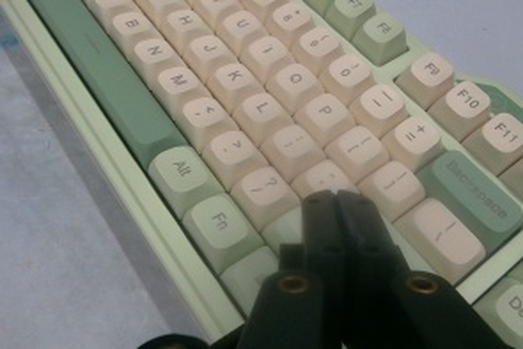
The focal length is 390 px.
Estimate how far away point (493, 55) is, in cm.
22.3
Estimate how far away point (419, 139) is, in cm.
13.8
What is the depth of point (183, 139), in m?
0.137
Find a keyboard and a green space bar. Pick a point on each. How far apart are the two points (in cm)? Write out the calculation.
Keyboard: at (247, 103), depth ≈ 14.2 cm
Green space bar: at (137, 116), depth ≈ 13.7 cm
Offset across the image ≈ 3.9 cm
Depth offset = 14.2 - 13.7 = 0.5 cm
Straight-line distance = sqrt(offset across the image^2 + depth offset^2) = sqrt(3.9^2 + 0.5^2) = 3.9 cm
